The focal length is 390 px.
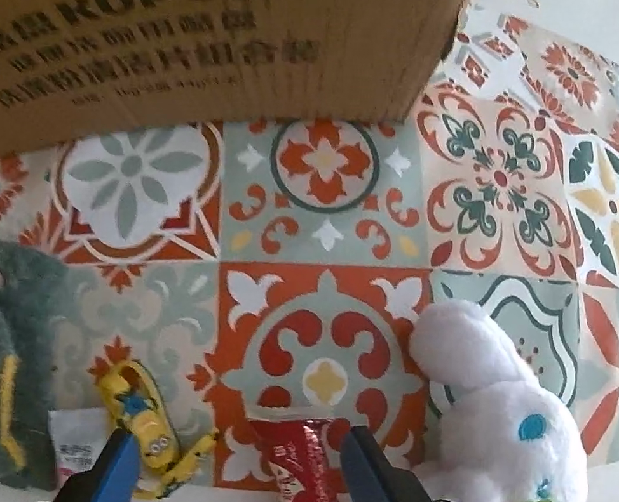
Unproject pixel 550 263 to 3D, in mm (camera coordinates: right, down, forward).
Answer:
(125, 0, 176)

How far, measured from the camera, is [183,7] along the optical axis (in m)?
0.101

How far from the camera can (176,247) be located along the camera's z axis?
16.6 cm

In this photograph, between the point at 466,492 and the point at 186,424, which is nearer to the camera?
the point at 466,492

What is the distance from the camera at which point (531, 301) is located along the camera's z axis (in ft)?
0.560

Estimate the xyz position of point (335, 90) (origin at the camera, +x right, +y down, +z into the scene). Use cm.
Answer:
(1.3, -6.7, 15.5)

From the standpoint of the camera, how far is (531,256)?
176mm

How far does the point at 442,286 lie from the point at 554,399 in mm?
71

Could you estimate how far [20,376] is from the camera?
12.7cm

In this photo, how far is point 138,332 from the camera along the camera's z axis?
157 millimetres

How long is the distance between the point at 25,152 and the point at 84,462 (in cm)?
17.0

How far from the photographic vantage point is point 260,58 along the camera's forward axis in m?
0.132

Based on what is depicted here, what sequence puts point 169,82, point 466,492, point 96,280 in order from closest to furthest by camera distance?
point 466,492
point 169,82
point 96,280

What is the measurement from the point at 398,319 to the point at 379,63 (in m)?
0.104

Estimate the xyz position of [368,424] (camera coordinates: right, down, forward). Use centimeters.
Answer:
(2.7, 7.2, 15.4)

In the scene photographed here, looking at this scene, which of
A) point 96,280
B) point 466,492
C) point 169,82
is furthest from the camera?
point 96,280

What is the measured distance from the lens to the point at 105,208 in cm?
16.9

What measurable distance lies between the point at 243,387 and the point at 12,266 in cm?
11.8

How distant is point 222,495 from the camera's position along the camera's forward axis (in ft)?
0.466

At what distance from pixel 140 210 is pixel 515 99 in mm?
216

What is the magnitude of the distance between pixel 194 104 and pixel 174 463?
0.153 m

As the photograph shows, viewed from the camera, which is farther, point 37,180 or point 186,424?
point 37,180

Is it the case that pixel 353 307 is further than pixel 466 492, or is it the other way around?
pixel 353 307
